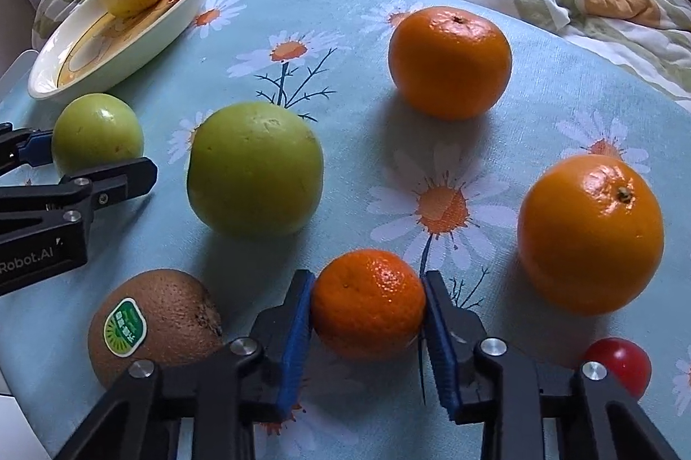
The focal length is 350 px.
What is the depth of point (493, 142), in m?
0.155
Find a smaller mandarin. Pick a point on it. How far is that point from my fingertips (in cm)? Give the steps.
Where the fingertips would meet: at (367, 290), depth ≈ 12.9 cm
Smaller mandarin: at (368, 299), depth ≈ 9.7 cm
Ahead = object depth - fingertip depth = 9.7 - 12.9 = -3.2 cm
Right of the fingertips ≈ 0.0 cm
Down from the fingertips ≈ -0.6 cm
Straight-line distance = √(ahead² + right² + down²) = √((-3.2)² + 0.0² + (-0.6)²) = 3.3 cm
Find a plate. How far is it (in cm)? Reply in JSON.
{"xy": [96, 49], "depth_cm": 22.4}
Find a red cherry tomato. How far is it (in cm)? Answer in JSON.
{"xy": [622, 357], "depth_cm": 8.6}
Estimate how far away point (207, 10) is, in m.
0.232
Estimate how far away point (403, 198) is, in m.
0.145
